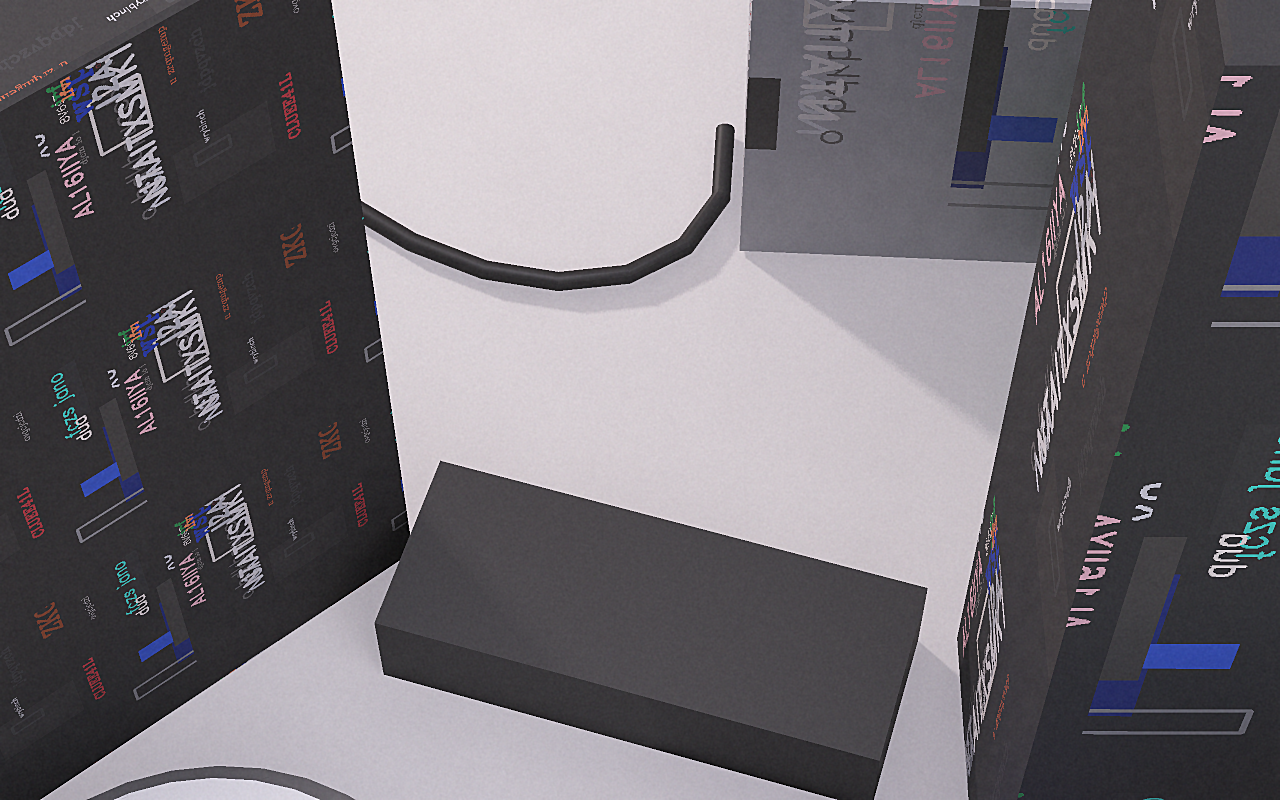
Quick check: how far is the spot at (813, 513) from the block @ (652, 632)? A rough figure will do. Around 2 inches
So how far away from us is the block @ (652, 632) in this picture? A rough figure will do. Around 18 inches
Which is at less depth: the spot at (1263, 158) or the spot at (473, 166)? The spot at (1263, 158)
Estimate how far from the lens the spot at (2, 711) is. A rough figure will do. Around 17 inches
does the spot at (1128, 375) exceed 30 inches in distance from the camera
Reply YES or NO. NO
